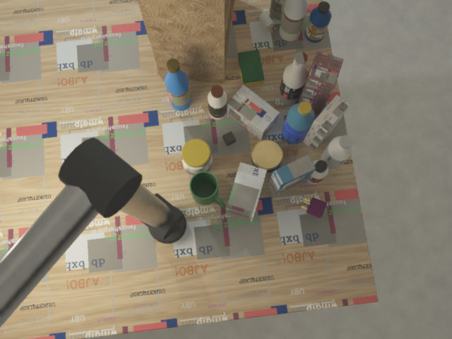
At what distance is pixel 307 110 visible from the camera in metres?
1.183

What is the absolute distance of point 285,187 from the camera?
124.6 cm

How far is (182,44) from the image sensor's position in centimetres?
120.8

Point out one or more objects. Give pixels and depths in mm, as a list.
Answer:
- bottle [318, 22]: 1340 mm
- sponge [251, 68]: 1388 mm

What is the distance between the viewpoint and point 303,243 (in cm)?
130.6

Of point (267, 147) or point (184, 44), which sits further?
point (267, 147)

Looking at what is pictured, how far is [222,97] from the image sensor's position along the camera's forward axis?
126.7 cm

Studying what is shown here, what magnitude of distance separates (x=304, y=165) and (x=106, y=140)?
0.545 m

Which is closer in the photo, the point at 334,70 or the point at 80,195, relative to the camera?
the point at 80,195

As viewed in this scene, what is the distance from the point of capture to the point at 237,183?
1.263 metres

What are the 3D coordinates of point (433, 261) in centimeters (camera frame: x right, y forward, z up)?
(83.0, 200.6, -36.8)

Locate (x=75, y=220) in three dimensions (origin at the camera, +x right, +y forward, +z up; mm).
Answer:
(-192, 644, -66)

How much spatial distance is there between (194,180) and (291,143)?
0.287 meters

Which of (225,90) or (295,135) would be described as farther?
(225,90)

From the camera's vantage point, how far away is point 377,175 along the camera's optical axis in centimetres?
208.8

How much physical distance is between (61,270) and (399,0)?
1872 mm

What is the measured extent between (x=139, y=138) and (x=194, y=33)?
0.358 m

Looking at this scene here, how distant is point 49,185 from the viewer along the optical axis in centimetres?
133.9
